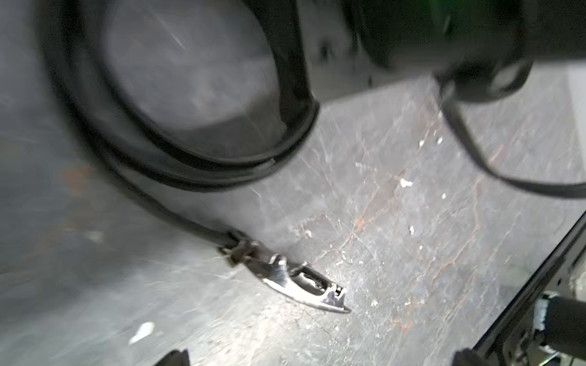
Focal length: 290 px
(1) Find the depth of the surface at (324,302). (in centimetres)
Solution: approx. 19.0 cm
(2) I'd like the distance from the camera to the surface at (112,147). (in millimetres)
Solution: approx. 157 mm
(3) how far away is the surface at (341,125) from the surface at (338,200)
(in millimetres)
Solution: approx. 54 mm
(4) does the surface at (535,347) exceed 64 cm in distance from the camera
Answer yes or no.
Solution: no
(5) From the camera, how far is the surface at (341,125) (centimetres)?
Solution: approx. 21.9 cm
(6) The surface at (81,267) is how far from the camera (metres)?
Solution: approx. 0.149 m
